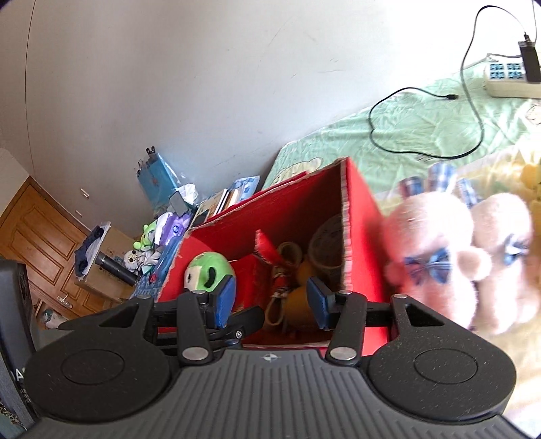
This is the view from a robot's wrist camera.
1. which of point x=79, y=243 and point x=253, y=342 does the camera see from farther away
point x=79, y=243
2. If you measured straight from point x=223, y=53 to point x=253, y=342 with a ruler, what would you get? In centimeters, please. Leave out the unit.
63.7
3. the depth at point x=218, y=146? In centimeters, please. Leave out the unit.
79.8
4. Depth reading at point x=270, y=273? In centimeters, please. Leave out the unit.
40.0
